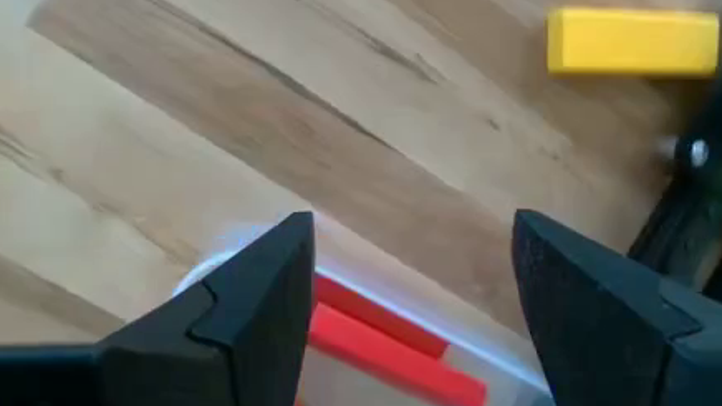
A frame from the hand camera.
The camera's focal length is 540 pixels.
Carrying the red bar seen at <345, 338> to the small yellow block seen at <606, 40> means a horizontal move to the right in the frame.
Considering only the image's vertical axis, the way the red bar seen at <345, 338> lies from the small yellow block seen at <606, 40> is down.
